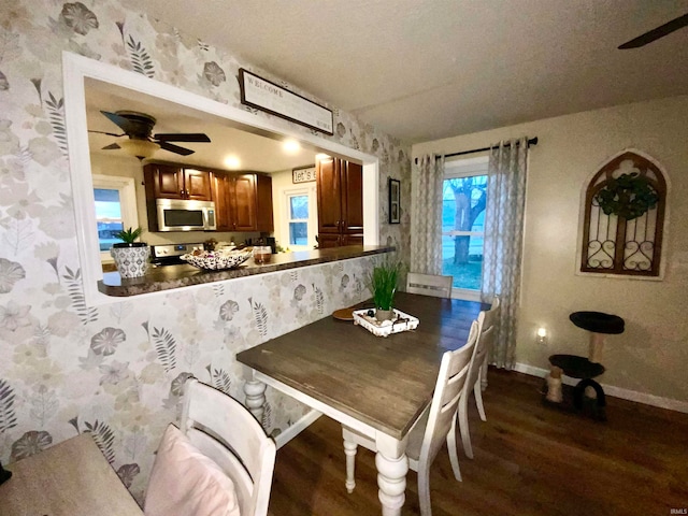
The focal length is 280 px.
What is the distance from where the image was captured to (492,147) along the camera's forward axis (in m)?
2.59

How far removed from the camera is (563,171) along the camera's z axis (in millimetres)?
2363

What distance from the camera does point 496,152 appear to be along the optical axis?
8.43ft

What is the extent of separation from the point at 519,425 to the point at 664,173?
2.09m

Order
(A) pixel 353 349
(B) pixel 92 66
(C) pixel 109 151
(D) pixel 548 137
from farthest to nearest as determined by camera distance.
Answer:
(C) pixel 109 151, (D) pixel 548 137, (A) pixel 353 349, (B) pixel 92 66

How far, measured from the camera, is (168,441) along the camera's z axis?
0.78 m

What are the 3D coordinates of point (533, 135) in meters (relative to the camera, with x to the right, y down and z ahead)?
(1.67, -1.07, 2.46)

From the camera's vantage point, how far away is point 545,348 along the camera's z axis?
8.32ft

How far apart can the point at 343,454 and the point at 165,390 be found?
44.4 inches

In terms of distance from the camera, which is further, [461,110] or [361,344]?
[461,110]

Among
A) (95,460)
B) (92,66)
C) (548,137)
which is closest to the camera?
(95,460)

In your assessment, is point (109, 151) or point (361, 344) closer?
point (361, 344)

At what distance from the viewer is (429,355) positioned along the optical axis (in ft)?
4.48

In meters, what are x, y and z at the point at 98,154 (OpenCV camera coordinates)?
(-2.86, -1.21, 3.25)

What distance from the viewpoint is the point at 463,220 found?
294 cm

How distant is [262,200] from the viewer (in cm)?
454

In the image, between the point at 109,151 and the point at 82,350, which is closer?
the point at 82,350

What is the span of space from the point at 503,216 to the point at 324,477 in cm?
246

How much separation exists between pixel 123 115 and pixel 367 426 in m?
2.67

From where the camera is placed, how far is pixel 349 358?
4.41 feet

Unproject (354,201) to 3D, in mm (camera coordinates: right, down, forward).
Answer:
(105, -582, 2881)

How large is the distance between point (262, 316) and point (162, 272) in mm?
541

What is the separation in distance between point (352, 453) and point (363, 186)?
2.08 m
